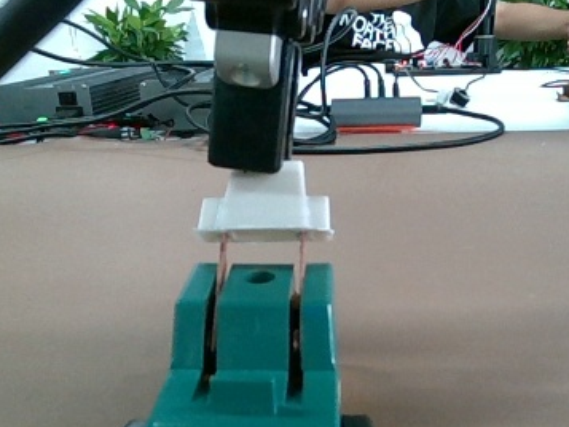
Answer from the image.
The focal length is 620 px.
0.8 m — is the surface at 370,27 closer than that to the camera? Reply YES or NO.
NO
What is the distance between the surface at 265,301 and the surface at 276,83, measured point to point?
The 3D distance between the surface at 265,301 and the surface at 276,83 comes to 0.054 m.
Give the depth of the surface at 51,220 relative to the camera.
From where the picture was taken, the surface at 51,220 is about 0.399 m away.
